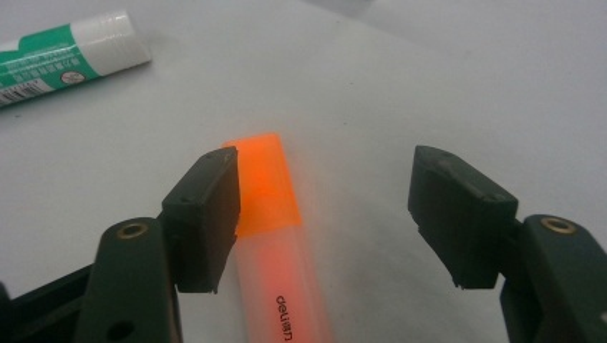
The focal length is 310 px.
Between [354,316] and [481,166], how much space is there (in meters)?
0.082

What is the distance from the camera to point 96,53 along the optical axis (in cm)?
14.4

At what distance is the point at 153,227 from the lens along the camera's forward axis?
66 mm

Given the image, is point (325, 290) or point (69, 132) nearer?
point (325, 290)

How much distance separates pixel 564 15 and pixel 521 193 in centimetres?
12.6

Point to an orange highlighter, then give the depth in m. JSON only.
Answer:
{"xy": [268, 193], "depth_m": 0.111}

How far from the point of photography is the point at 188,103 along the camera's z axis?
15.2 cm

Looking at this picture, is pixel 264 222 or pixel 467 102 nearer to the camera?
pixel 264 222

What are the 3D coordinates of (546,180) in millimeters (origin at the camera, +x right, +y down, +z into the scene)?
(101, 4, 128)

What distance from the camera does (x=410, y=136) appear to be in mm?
140

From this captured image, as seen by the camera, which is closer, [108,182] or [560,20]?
[108,182]

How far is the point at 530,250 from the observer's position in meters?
0.061

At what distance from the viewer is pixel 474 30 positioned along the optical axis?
0.173 m

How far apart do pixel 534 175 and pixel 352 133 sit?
0.078 m

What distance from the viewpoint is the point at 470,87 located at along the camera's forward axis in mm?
153

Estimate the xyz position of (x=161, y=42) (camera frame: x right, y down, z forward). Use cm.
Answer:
(-8.0, -7.3, 17.4)

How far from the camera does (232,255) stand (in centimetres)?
10.7

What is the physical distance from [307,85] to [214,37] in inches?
2.52
